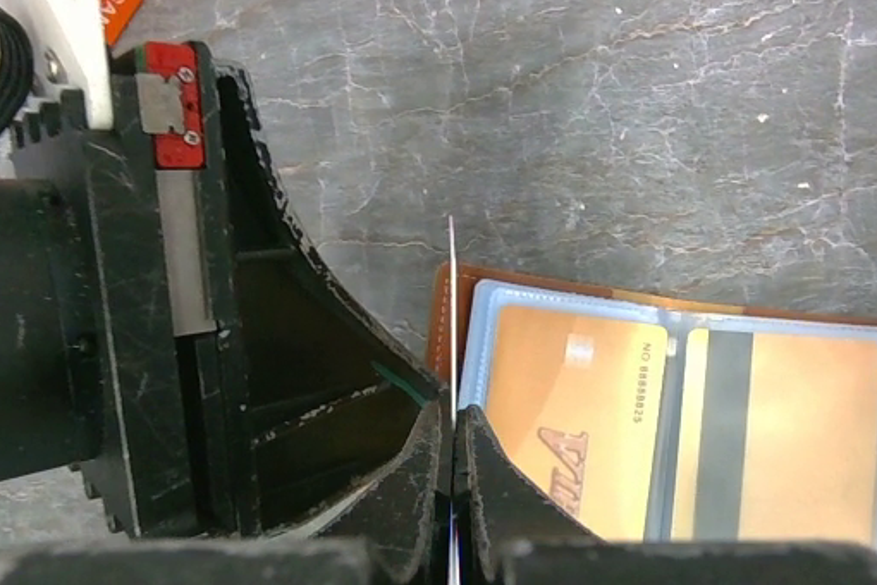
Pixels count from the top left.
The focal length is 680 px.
How far off are the gripper fingertips from the gold credit card near 781,410 in cm?
10.8
